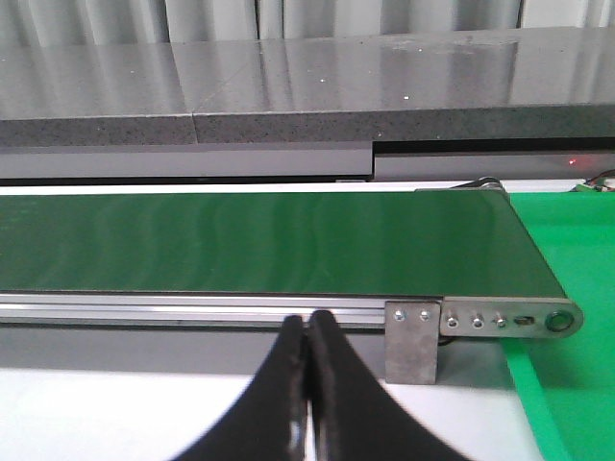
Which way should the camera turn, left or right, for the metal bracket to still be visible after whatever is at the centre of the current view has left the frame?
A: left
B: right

B

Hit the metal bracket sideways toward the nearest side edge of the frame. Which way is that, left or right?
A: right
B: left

A

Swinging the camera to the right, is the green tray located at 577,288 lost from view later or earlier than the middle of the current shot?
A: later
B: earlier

A

